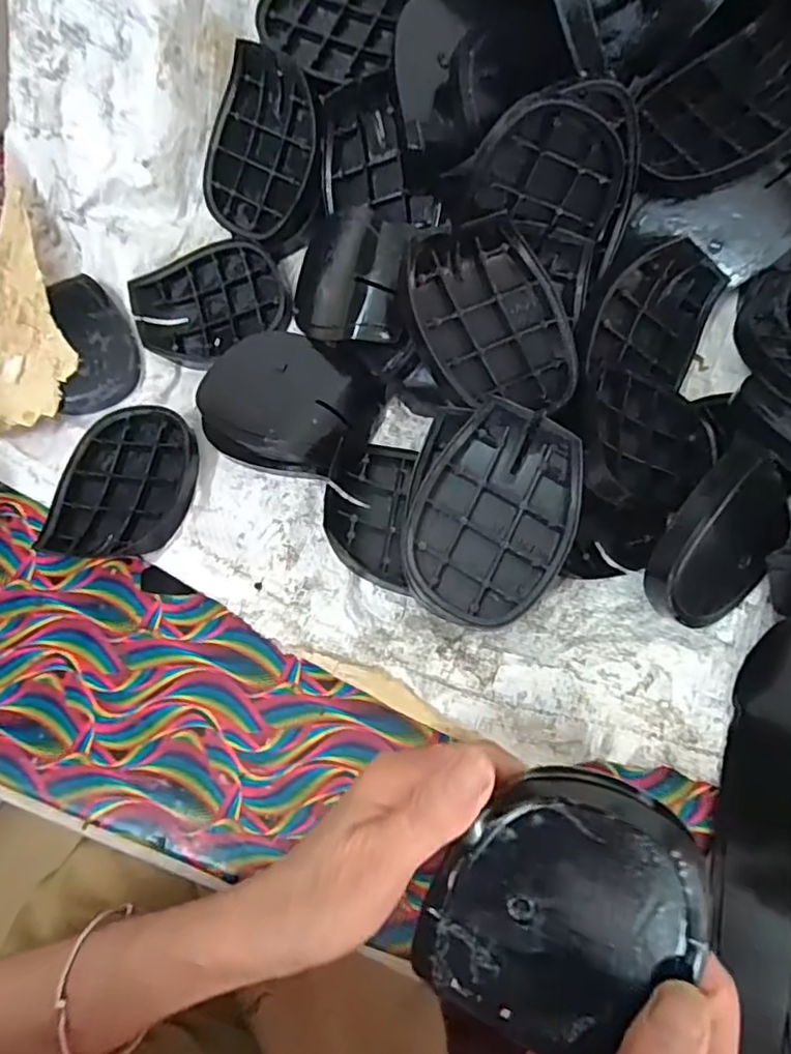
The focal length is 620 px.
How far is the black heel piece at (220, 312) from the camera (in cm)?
47.3
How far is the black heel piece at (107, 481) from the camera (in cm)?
43.0
